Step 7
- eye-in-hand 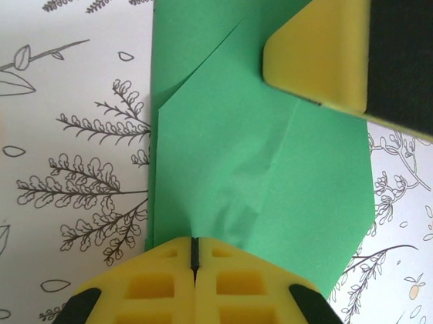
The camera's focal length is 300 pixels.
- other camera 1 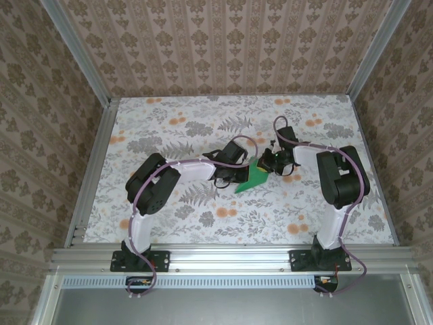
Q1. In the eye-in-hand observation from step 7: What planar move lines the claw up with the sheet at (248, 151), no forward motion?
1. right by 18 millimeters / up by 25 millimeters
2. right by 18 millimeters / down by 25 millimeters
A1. 1.

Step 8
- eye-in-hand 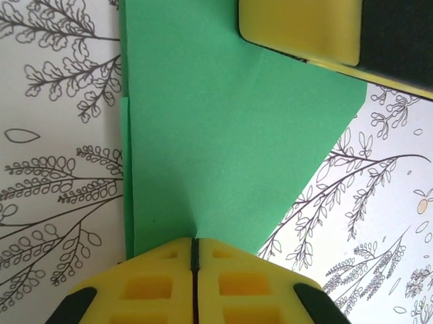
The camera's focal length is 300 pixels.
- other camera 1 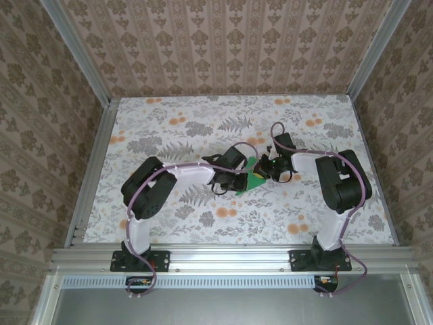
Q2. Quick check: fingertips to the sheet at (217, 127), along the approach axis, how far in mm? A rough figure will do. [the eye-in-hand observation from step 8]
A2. 15 millimeters.

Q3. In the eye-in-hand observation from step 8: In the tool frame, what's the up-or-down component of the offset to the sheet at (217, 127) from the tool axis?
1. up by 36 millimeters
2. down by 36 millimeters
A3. 1.

